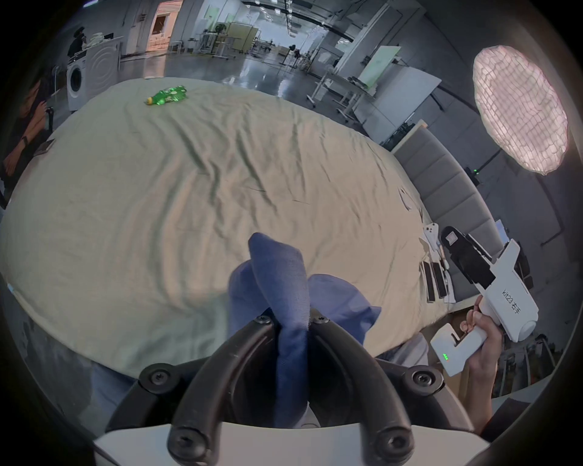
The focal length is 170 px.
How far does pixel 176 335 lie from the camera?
0.597 feet

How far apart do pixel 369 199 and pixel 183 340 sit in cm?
63.7

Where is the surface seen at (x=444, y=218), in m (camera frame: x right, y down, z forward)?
(0.855, -0.084, 0.723)

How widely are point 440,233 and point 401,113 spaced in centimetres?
249.6

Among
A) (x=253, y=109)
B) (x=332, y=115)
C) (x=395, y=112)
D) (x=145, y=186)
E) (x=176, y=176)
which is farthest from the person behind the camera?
(x=332, y=115)

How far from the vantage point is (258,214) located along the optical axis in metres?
0.340

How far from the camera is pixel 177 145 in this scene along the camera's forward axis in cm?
33.4

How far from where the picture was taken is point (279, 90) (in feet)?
7.846

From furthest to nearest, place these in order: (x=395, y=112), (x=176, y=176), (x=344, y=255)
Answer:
1. (x=395, y=112)
2. (x=344, y=255)
3. (x=176, y=176)

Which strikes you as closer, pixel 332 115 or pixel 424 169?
pixel 424 169

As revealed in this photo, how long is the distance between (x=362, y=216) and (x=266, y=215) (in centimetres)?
30.4

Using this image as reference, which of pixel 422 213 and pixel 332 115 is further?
pixel 332 115

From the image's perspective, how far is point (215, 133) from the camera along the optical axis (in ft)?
1.341

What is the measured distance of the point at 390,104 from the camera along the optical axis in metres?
2.203

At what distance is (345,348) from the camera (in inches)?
2.41

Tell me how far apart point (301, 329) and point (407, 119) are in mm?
3118

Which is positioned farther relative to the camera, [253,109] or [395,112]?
[395,112]

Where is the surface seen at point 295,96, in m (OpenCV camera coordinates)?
(0.077, -2.532, 2.524)

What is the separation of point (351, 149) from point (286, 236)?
64.5cm

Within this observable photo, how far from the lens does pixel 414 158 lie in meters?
0.925

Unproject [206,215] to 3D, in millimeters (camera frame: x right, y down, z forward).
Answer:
(-156, -34, 290)

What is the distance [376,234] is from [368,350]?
32.8 centimetres

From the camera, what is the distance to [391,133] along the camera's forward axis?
2.199 metres
